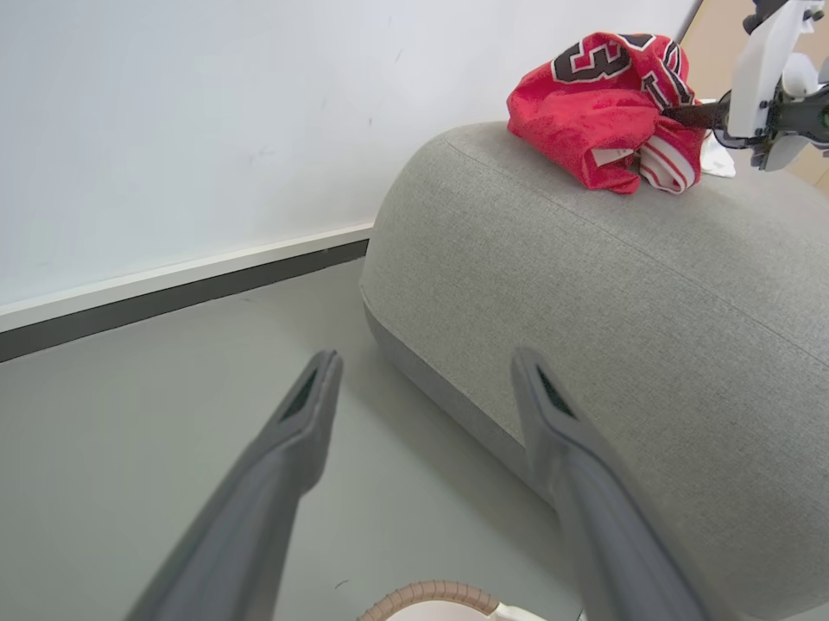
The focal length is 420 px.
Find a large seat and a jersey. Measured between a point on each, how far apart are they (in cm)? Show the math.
Large seat: pixel (709, 304), depth ≈ 31.6 cm
Jersey: pixel (590, 100), depth ≈ 35.6 cm
Offset across the image ≈ 19.4 cm
Depth offset = 35.6 − 31.6 = 4.0 cm
Distance = √(offset across the image² + depth offset²) = √(19.4² + 4.0²) = 19.8 cm
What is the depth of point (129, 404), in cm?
45.7
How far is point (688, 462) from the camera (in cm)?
33.1
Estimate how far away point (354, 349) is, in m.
0.623
